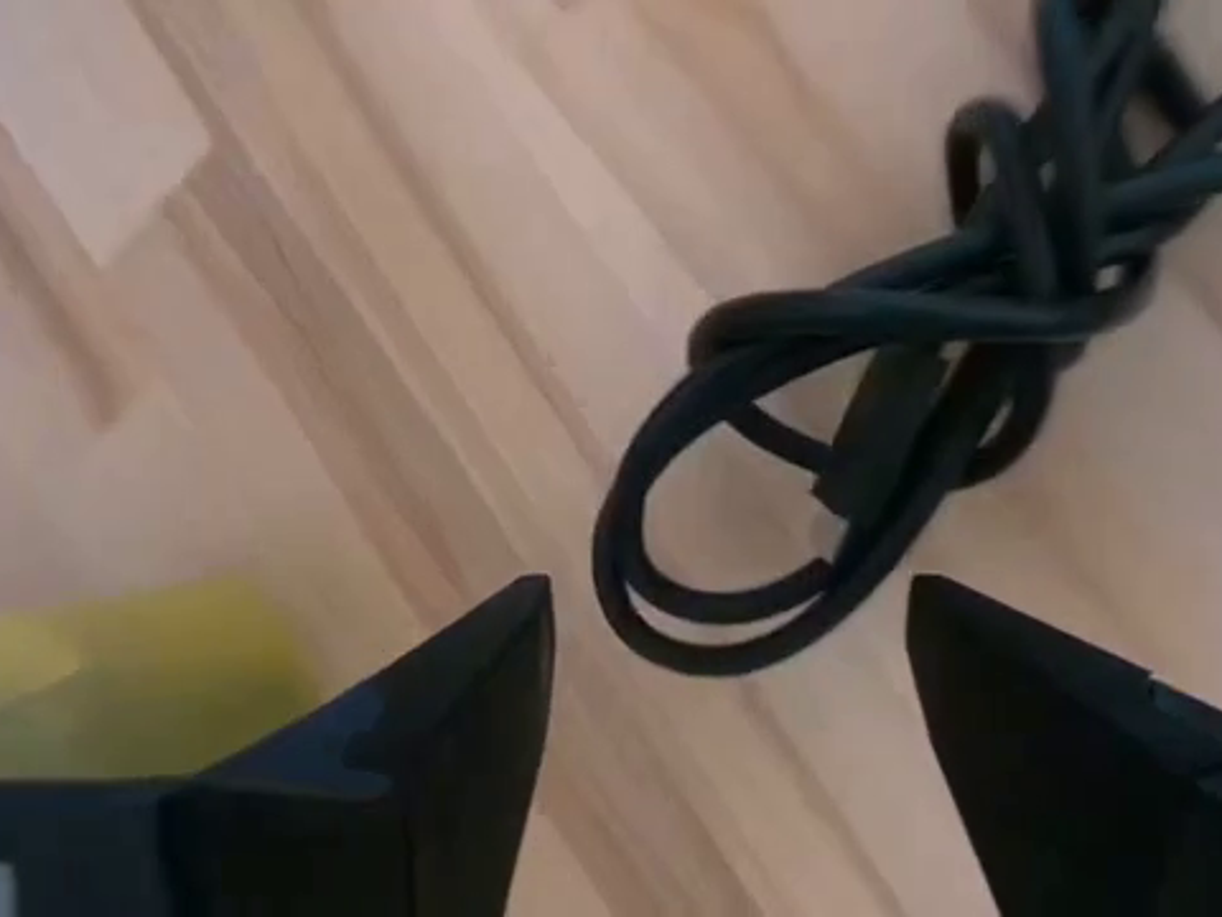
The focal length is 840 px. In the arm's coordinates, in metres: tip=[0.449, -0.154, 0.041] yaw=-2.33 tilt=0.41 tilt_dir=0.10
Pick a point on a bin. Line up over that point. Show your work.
Bin: at (110, 668)
Spot straight below the gripper: (793, 551)
Error right in the image: about -0.107 m
Error up in the image: about -0.019 m
Image right, in the arm's axes = (cos(yaw), sin(yaw)) = (cos(-2.33), sin(-2.33)) = (-0.688, -0.725)
Image up, in the arm's axes = (-sin(yaw), cos(yaw)) = (0.725, -0.688)
Move = error right * image right + error up * image up = -0.107 * (-0.688, -0.725) + (-0.019) * (0.725, -0.688) = (0.060, 0.091) m
New position = tip + move = (0.449, -0.154) + (0.060, 0.091) = (0.509, -0.063) m
Length of the move = sqrt(0.060^2 + 0.091^2) = 0.109 m
Lined up already (within 0.02 m)? 0.109 >= 0.02, so no
